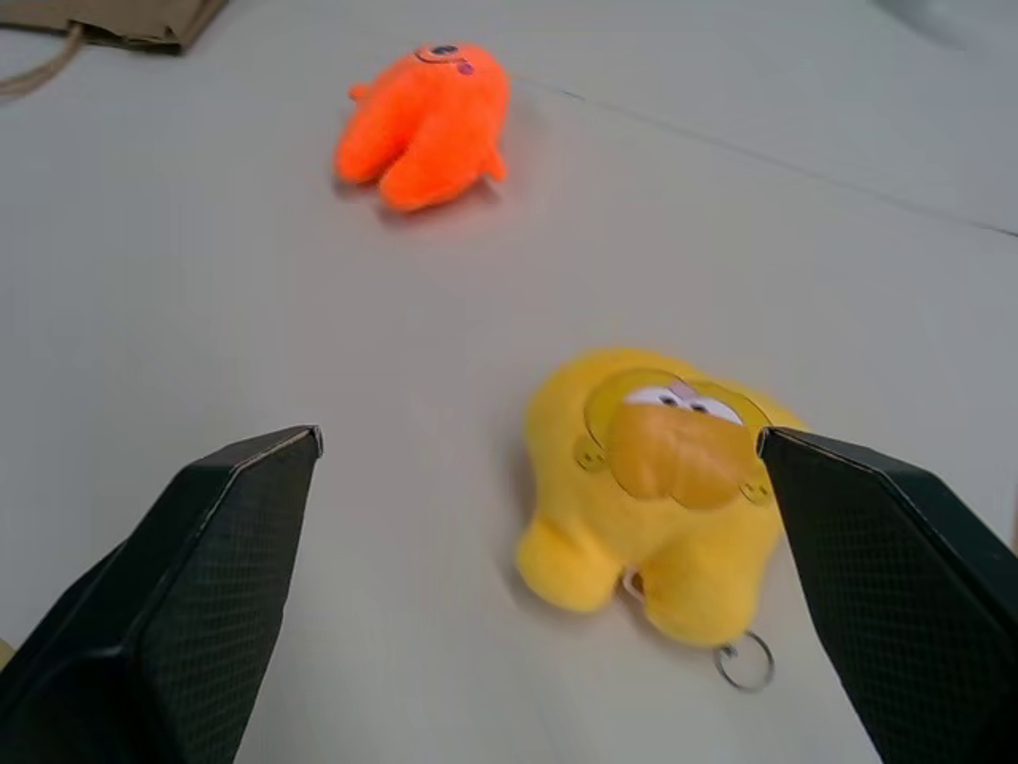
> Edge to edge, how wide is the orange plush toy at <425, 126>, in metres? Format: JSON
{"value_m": 0.077}
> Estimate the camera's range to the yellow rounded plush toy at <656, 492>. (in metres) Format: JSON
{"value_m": 0.181}
